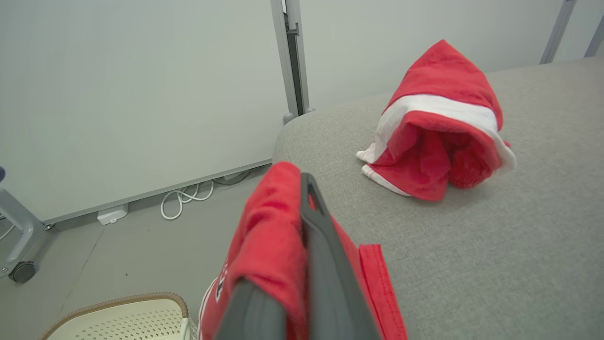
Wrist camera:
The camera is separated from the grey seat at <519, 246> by 19.6 centimeters.
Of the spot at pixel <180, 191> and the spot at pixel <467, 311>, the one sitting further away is the spot at pixel <180, 191>.
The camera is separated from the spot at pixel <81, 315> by 40.7 centimeters.
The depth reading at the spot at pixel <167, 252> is 68.3 centimeters.
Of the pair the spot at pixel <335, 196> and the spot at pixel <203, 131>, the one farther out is the spot at pixel <203, 131>.
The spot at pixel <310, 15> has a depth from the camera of 63.1 centimeters.
